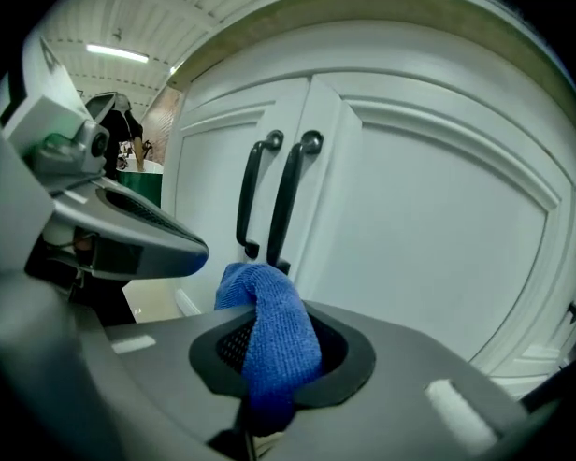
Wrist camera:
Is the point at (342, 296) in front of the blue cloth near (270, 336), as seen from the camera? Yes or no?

No

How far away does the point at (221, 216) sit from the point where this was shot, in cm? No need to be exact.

Depth: 17 cm.

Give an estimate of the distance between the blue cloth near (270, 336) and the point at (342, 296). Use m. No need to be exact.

That's roughly 0.08 m.

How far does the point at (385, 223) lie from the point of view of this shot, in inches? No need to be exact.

3 in, roughly.

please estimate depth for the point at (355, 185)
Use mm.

Around 93 mm.

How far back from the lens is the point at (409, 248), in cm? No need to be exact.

Close to 8 cm.

